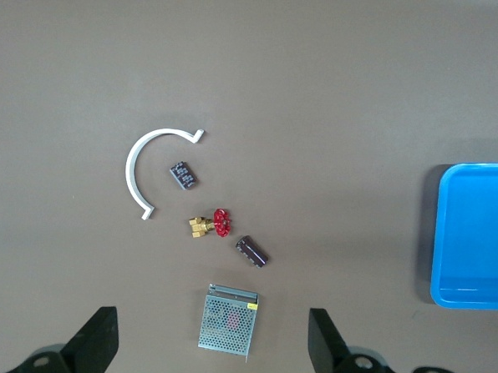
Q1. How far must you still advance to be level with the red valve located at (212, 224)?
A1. Along the gripper's pointing direction, the red valve located at (212, 224) lies ahead of the fingertips by 443 mm.

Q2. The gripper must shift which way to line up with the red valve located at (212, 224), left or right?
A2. With the gripper as reference, the red valve located at (212, 224) sits to the left.

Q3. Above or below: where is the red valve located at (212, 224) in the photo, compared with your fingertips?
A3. In the photo, the red valve located at (212, 224) is above the fingertips.

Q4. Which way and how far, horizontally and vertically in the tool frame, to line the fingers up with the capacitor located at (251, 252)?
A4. The sideways and vertical offset from the gripper's axis to the capacitor located at (251, 252) is 44 mm to the right and 67 mm down.

